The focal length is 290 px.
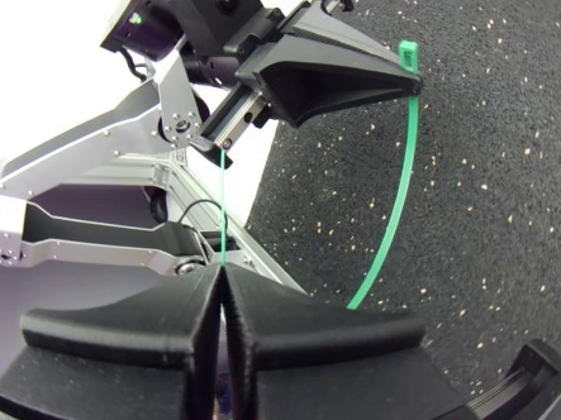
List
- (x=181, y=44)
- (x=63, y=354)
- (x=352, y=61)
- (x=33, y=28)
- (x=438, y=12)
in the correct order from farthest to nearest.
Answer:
(x=33, y=28) → (x=438, y=12) → (x=181, y=44) → (x=352, y=61) → (x=63, y=354)

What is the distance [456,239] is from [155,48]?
31.8cm

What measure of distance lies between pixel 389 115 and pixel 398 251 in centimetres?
15.1

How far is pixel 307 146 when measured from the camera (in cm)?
40.0

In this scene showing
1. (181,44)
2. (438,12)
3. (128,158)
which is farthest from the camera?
(128,158)

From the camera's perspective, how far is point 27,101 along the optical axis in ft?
1.426

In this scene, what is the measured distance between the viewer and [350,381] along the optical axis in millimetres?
40

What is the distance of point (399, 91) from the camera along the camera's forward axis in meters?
0.122

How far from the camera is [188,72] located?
0.211 m

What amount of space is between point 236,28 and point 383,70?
0.096 metres

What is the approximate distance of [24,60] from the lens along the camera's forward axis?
382mm

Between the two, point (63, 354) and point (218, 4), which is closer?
point (63, 354)

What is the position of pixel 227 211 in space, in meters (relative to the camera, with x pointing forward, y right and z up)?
(0.561, -0.104, -0.004)

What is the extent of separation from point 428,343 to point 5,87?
2.921 feet

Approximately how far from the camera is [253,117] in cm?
16.3

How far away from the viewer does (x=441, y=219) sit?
0.868 feet

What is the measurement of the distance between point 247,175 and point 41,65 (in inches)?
21.45

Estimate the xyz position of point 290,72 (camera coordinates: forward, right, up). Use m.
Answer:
(0.145, 0.008, 0.074)

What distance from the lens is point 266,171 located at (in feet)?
1.530

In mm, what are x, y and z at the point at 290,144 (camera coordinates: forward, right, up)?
(425, 17, 97)

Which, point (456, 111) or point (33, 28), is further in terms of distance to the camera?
point (33, 28)

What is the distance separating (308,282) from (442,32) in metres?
0.365

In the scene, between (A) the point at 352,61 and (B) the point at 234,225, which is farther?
(B) the point at 234,225
